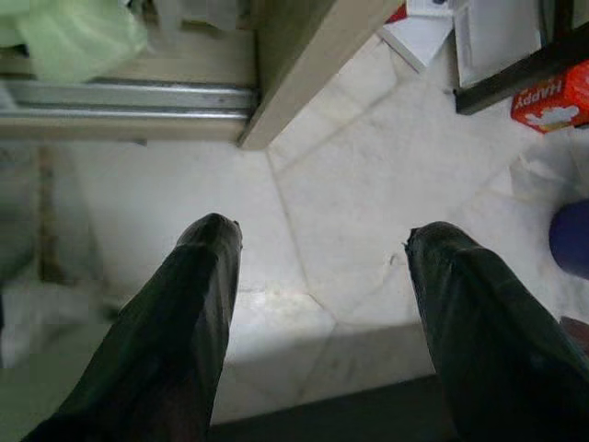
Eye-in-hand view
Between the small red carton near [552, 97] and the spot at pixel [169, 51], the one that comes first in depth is the spot at pixel [169, 51].
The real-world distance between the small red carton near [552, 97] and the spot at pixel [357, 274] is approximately 53.6 cm.
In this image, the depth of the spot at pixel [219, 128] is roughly 55.3 cm.
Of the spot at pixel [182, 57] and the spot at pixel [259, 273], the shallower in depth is the spot at pixel [182, 57].
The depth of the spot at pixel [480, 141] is 81.5 cm.
